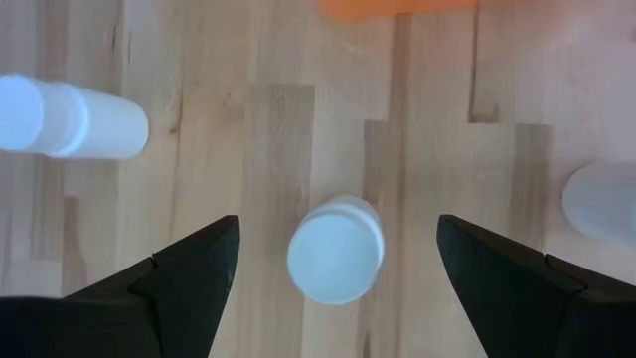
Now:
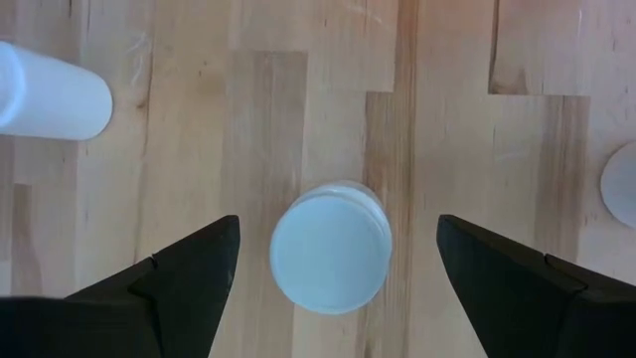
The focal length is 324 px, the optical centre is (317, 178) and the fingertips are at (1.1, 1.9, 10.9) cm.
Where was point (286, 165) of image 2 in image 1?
[297, 181]
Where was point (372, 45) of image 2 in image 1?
[369, 81]
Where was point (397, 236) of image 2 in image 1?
[390, 242]
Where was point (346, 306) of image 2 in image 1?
[347, 298]
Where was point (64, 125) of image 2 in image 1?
[108, 147]
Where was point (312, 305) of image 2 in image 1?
[321, 297]
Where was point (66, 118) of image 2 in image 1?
[114, 144]
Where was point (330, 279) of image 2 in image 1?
[334, 277]
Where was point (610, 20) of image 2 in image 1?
[568, 62]
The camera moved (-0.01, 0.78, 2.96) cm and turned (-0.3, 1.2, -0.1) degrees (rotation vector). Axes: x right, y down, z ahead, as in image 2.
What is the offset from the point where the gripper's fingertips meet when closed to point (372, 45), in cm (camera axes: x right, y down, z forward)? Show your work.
Same point in image 1: (369, 81)
Lens distortion: small
Corrected for the turn = (369, 81) rotated by (0.3, -1.2, 0.1) degrees = (362, 80)
Shift in y = 80 - 45 = 35 px
Pixels from centre = 80 - 178 = -98 px
Depth = (focal length * move down - pixels from centre * move ahead) / shift = (324 * 0.78 - (-98) * 2.96) / 35 = (252.72 - (-290.08)) / 35 = 542.8 / 35 = 15.5 cm
Right of the camera = (x - centre x) * depth / focal length = (372 - 317) * 15.5 / 324 = 2.6 cm
Down from the camera = (y - centre y) * depth / focal length = (45 - 178) * 15.5 / 324 = -6.4 cm
From the fingertips = (right, down, depth) - fingertips = (2.6, -6.4, 15.5) - (1.1, 1.9, 10.9) = (1.5, -8.3, 4.6) cm
If I closed now, would that point be between the fingertips? no
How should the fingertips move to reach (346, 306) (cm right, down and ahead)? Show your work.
Same point in image 1: (347, 298)
Lens distortion: small
Corrected for the turn = (347, 298) rotated by (0.3, -1.2, 0.1) degrees = (340, 296)
Shift in y = 296 - 306 = -10 px
Pixels from centre = 296 - 178 = 118 px
Depth = (focal length * move down - pixels from centre * move ahead) / shift = (324 * 0.78 - 118 * 2.96) / (-10) = (252.72 - 349.28) / (-10) = -96.56 / (-10) = 9.7 cm
Right of the camera = (x - centre x) * depth / focal length = (346 - 317) * 9.7 / 324 = 0.9 cm
Down from the camera = (y - centre y) * depth / focal length = (306 - 178) * 9.7 / 324 = 3.8 cm
From the fingertips = (right, down, depth) - fingertips = (0.9, 3.8, 9.7) - (1.1, 1.9, 10.9) = (-0.2, 1.9, -1.2) cm
If I closed now, would that point be between the fingertips? maybe
